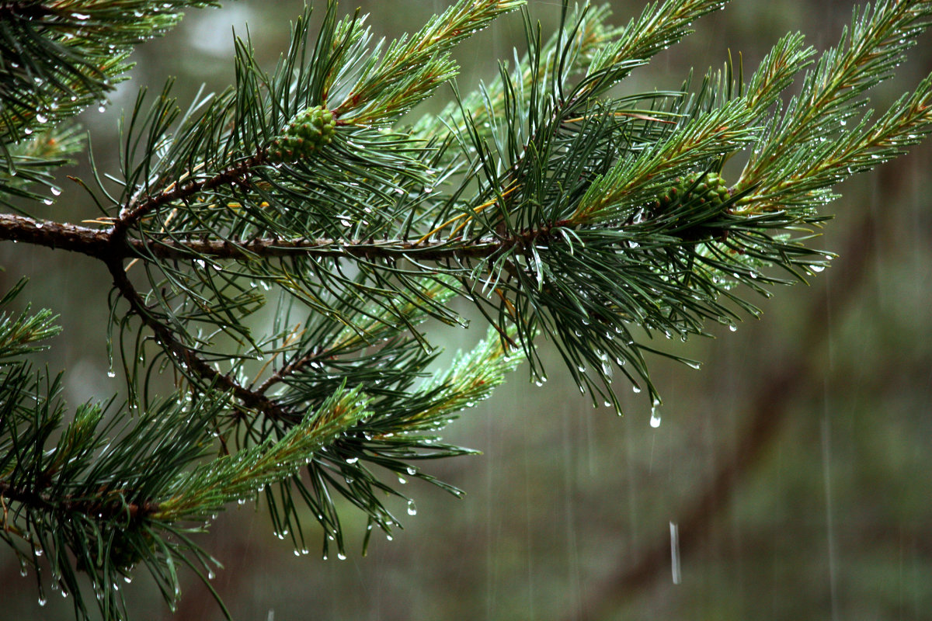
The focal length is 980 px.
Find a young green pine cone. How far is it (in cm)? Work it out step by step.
Pixel: (694, 199)
Opposite edges: (668, 229), (724, 183)
Size in pixels = sqrt((724 - 668)**2 + (229 - 183)**2) = 72 px
Real size ~ 2.8 cm
Distance = focal length * real size / size in pixels = 980 * 2.8 / 72 = 38.1 cm
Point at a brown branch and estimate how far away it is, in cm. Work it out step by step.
Pixel: (190, 353)
Opposite edges: (106, 261), (293, 418)
Size in pixels = sqrt((293 - 106)**2 + (418 - 261)**2) = 244 px
Real size ~ 10.7 cm
Distance = focal length * real size / size in pixels = 980 * 10.7 / 244 = 43.0 cm
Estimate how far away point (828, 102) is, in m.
0.374
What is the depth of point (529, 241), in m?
0.388
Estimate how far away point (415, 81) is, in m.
0.356
